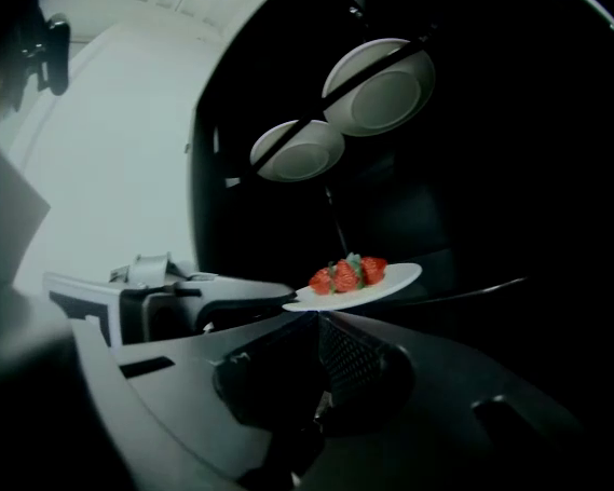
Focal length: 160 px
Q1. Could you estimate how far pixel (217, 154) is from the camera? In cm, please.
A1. Around 22.0 cm

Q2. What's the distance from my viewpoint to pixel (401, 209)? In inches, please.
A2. Around 11.9 in

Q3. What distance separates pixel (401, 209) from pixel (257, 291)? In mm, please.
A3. Around 317 mm

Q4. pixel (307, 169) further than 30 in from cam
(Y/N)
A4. N

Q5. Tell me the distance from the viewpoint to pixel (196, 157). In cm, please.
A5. Around 19.9 cm

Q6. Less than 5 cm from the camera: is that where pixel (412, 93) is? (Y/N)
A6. N

